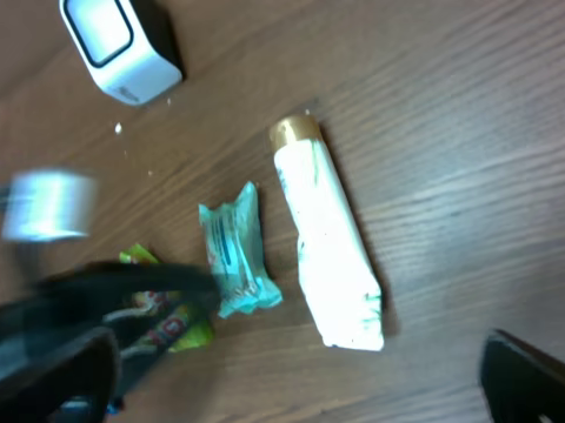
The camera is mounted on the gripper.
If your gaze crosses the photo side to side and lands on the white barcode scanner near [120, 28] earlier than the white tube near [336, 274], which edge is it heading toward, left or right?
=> right
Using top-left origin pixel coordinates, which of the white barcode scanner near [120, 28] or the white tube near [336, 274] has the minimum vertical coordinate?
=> the white barcode scanner
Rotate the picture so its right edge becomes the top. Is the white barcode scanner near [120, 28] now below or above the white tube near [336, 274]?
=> below
